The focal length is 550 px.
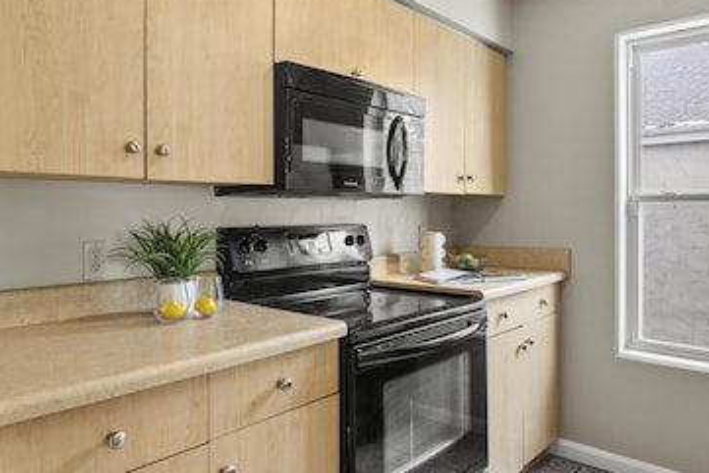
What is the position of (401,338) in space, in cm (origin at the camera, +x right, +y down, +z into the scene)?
(15, 32, 178)

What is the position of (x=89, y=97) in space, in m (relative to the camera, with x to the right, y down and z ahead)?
(-0.67, -0.35, 1.38)

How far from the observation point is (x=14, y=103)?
1.25 metres

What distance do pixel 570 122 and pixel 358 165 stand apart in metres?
1.41

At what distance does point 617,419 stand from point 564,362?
1.17 ft

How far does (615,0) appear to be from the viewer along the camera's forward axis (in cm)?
275

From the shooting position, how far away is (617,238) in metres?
2.79

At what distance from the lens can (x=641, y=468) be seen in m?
2.75

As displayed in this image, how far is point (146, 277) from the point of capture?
1.83 meters

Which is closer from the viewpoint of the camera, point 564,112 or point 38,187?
point 38,187

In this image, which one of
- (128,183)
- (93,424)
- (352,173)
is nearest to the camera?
(93,424)

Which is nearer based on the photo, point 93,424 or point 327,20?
point 93,424

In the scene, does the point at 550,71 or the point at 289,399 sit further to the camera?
the point at 550,71

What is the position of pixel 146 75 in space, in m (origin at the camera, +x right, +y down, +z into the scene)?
(-0.57, -0.44, 1.49)

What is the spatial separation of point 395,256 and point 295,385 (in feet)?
4.70

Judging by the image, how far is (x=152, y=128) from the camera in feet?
4.97

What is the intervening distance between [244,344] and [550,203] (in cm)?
217

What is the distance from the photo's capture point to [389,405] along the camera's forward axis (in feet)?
5.78

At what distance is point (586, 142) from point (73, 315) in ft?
8.14

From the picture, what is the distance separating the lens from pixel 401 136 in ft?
7.58

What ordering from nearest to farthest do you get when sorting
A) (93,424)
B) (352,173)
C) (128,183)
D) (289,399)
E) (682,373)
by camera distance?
(93,424) < (289,399) < (128,183) < (352,173) < (682,373)

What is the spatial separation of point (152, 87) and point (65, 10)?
0.90 ft

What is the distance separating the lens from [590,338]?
291 cm
